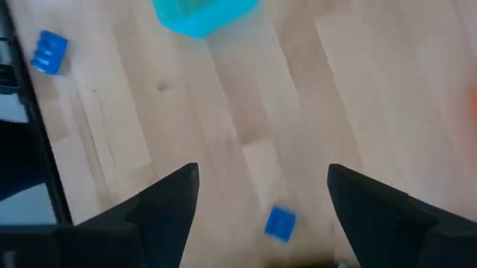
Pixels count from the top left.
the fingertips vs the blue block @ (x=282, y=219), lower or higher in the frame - higher
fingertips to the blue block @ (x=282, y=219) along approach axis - 15.9 centimetres
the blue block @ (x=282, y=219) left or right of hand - right
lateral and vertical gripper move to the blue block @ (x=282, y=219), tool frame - right 4.8 centimetres, then down 15.8 centimetres
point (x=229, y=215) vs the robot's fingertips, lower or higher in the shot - lower
